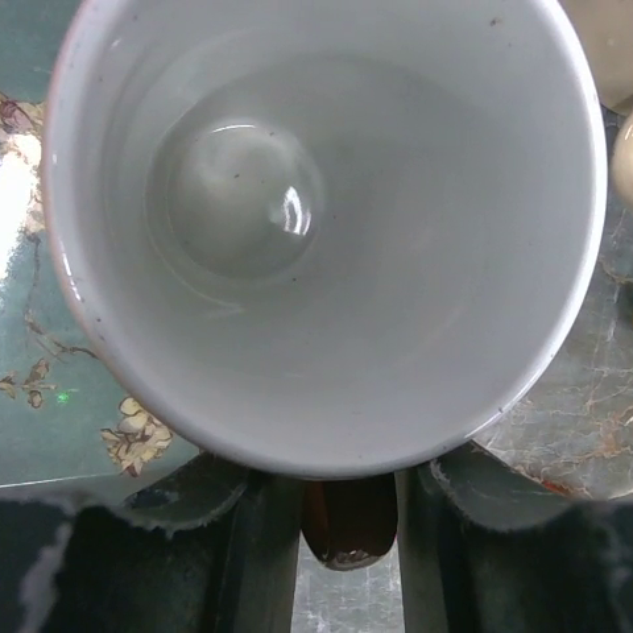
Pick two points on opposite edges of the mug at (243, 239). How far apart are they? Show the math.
True span ≈ 8.0 cm
Edge pixels: (49, 239), (599, 239)
Apparent span = 599 - 49 = 550 px
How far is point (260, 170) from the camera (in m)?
0.15
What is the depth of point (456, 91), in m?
0.10
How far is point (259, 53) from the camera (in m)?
0.11
